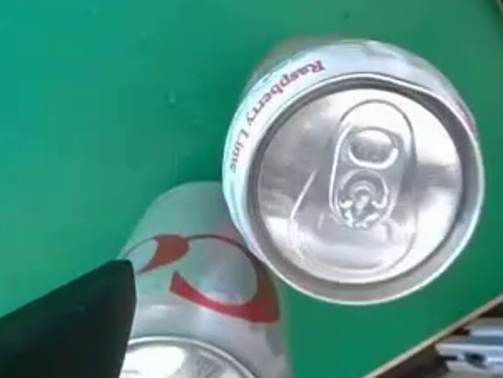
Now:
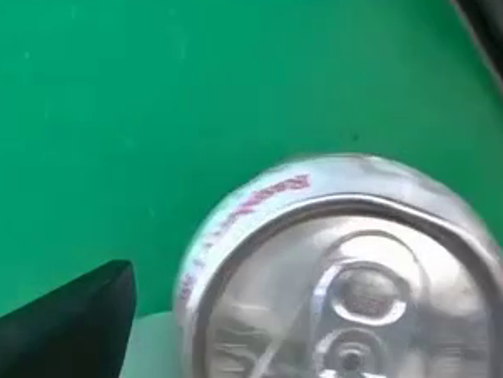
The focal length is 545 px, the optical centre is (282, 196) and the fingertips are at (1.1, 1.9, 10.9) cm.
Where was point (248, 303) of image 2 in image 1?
[284, 160]
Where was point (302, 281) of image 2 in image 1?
[323, 140]
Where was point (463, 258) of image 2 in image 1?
[441, 115]
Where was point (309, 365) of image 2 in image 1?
[332, 199]
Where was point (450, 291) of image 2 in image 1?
[431, 140]
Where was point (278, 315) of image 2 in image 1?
[307, 166]
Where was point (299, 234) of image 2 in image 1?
[319, 106]
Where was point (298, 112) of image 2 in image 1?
out of view
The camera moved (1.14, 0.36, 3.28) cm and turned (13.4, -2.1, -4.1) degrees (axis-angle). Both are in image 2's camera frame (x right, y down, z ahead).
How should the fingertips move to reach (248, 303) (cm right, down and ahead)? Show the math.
Match in image 1: (284, 160)
Lens distortion: small
With the camera's turn undone = (284, 160) rotated by (-13.4, 2.1, 4.1) degrees = (302, 289)
Disparity in x = 302 - 248 = 54 px
Pixels from centre = 302 - 282 = 20 px
Depth = (focal length * move right - pixels from centre * move ahead) / disparity = (545 * 1.14 - 20 * 3.28) / 54 = (621.3 - 65.6) / 54 = 555.7 / 54 = 10.3 cm
Right of the camera = (x - centre x) * depth / focal length = (248 - 282) * 10.3 / 545 = -0.6 cm
Down from the camera = (y - centre y) * depth / focal length = (303 - 196) * 10.3 / 545 = 2.0 cm
From the fingertips = (right, down, depth) - fingertips = (-0.6, 2.0, 10.3) - (1.1, 1.9, 10.9) = (-1.7, 0.1, -0.6) cm
Is that point where the fingertips would close? yes
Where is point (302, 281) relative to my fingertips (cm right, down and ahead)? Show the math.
Match in image 1: (323, 140)
Lens distortion: small
With the camera's turn undone = (323, 140) rotated by (-13.4, 2.1, 4.1) degrees = (343, 272)
Disparity in x = 343 - 302 = 41 px
Pixels from centre = 343 - 282 = 61 px
Depth = (focal length * move right - pixels from centre * move ahead) / disparity = (545 * 1.14 - 61 * 3.28) / 41 = (621.3 - 200.08) / 41 = 421.22 / 41 = 10.3 cm
Right of the camera = (x - centre x) * depth / focal length = (302 - 282) * 10.3 / 545 = 0.4 cm
Down from the camera = (y - centre y) * depth / focal length = (281 - 196) * 10.3 / 545 = 1.6 cm
From the fingertips = (right, down, depth) - fingertips = (0.4, 1.6, 10.3) - (1.1, 1.9, 10.9) = (-0.7, -0.3, -0.6) cm
Is that point where the fingertips would close? yes
